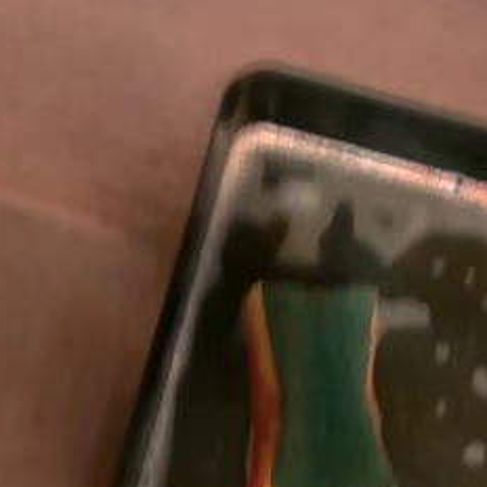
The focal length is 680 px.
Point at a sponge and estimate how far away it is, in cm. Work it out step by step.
Position in the image: (322, 475)
Edges: (250, 406), (374, 403)
Span in pixels = √((374 - 250)² + (406 - 403)²) = 124 px
Physical span ≈ 4.9 cm
Depth = focal length × physical span / span in pixels = 680 × 4.9 / 124 = 26.9 cm
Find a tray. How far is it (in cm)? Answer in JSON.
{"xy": [315, 116], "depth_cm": 33.0}
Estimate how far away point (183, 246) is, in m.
0.28
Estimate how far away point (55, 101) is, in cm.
33.4
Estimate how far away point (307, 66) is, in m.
0.37
